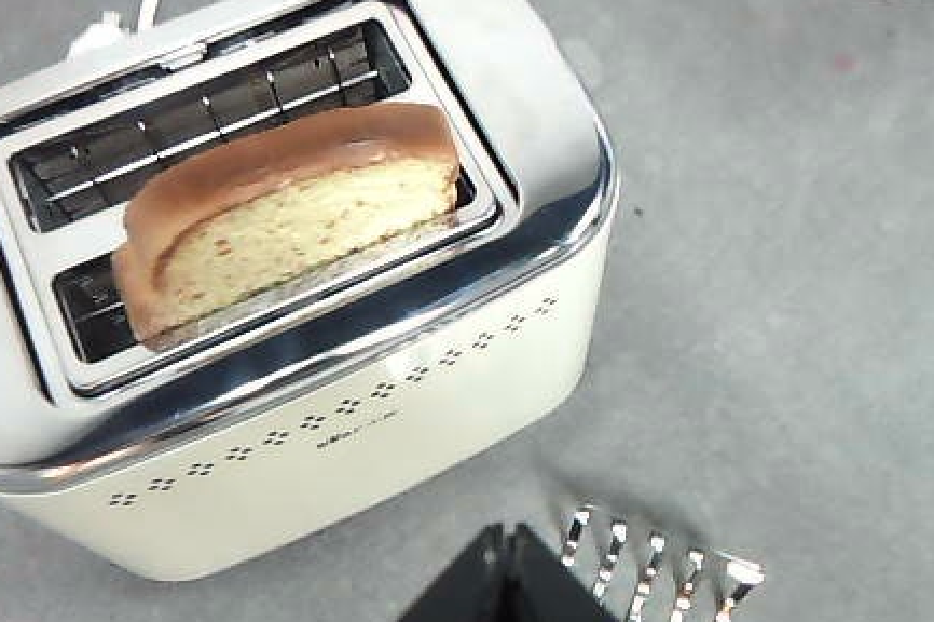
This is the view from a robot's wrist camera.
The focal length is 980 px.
The length of the bread near (266, 206) is what? -> 4.3 inches
Straight-line distance, the bread near (266, 206) to the toaster near (348, 383)? -> 2.6 inches
